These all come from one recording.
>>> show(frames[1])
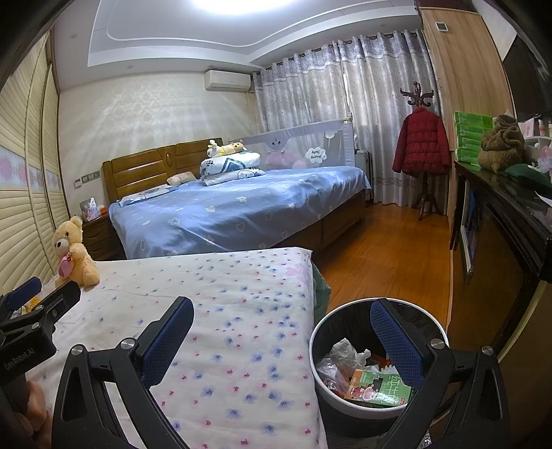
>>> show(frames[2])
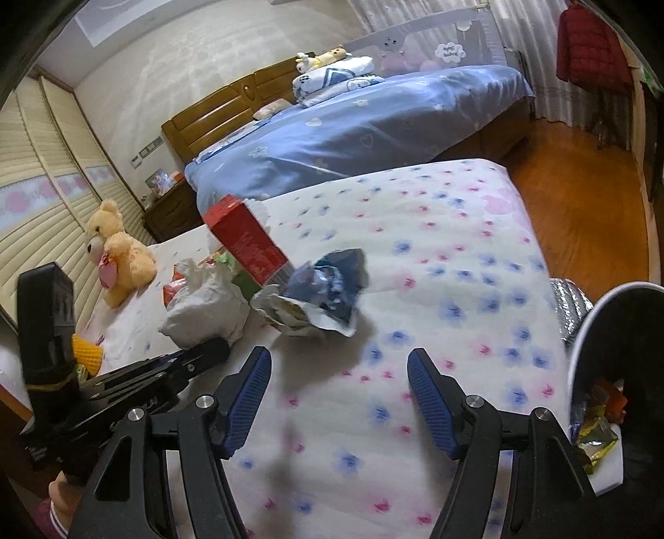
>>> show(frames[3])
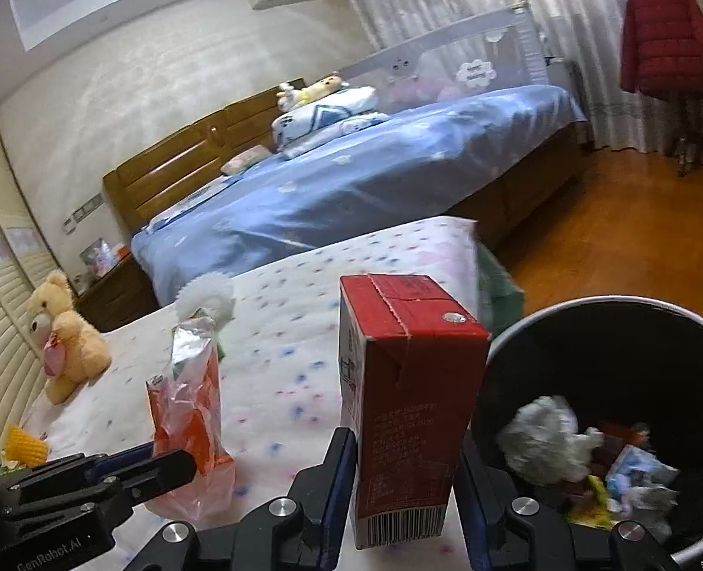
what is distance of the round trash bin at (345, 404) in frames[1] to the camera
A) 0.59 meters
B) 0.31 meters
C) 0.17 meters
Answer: C
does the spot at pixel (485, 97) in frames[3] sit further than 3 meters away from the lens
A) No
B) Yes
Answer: A
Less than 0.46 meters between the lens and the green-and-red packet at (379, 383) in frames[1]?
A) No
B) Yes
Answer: B
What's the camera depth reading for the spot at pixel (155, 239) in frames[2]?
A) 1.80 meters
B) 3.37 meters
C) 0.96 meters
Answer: A
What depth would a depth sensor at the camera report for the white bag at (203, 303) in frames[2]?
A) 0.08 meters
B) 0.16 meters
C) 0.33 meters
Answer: B
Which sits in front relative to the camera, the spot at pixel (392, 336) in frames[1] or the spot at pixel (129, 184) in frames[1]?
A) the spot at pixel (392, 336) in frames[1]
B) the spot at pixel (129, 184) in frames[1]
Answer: A
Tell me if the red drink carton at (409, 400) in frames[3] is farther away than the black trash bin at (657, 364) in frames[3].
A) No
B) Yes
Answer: A
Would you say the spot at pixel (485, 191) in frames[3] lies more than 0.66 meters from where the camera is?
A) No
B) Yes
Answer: B
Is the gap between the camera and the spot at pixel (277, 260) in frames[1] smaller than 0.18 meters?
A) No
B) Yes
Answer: A
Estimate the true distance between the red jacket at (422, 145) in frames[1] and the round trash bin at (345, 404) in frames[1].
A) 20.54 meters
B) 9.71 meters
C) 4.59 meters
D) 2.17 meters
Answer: D
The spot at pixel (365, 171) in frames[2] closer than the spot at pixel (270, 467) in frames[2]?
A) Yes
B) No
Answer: B
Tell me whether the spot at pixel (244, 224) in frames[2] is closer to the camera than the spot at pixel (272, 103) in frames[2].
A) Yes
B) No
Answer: A
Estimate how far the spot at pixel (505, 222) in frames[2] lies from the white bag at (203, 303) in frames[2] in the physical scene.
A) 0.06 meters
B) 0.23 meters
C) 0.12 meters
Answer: B
